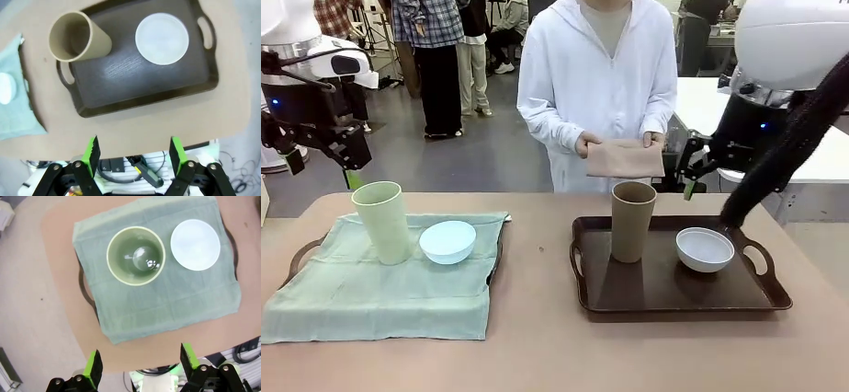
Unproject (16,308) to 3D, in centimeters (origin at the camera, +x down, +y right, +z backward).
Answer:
(16.6, -158.2, -161.5)

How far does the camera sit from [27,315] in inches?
62.36

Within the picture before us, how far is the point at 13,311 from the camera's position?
164.4 centimetres

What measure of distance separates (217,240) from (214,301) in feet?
0.505

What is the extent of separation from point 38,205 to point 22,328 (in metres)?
1.646

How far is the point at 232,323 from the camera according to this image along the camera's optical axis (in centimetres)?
36.1

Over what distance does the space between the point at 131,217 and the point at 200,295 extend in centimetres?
26.0

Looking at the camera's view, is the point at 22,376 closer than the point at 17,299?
No

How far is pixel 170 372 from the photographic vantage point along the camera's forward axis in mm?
579

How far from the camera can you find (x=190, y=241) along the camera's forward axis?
0.937 feet

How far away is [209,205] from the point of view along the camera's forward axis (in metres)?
0.280

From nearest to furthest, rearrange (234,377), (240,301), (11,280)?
(234,377), (240,301), (11,280)

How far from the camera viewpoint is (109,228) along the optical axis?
1.138 ft

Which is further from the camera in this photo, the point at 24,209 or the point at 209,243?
the point at 24,209

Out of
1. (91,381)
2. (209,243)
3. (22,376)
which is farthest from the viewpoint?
(22,376)

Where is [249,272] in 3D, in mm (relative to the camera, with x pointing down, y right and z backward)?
(-67, 338, -318)

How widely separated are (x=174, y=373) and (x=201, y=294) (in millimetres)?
418

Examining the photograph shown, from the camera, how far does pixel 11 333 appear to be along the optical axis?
70.68 inches

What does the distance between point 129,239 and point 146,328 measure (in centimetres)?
23.4

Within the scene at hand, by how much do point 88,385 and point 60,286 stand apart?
0.408 metres

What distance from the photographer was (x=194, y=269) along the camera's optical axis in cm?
29.6

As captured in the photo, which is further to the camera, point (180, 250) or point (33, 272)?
point (33, 272)

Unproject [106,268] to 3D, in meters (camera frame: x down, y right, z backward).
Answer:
(-0.075, -0.064, -0.383)
